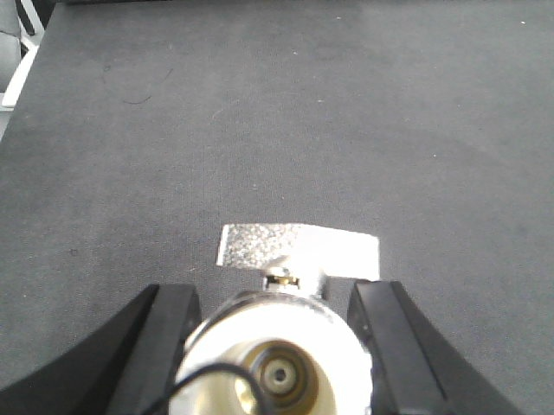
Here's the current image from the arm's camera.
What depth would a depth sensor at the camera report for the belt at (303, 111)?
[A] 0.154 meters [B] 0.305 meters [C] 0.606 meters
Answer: C
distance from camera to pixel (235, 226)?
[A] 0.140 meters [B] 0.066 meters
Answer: A
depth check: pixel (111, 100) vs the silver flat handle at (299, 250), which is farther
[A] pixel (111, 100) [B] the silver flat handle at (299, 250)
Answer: A
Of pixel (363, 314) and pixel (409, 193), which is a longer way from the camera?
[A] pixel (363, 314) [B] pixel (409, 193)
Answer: B
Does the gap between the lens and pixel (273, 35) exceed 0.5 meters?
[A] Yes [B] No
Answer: A
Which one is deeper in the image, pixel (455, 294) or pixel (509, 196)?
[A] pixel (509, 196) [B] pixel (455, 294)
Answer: A
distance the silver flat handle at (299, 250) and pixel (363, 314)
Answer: 0.033 meters
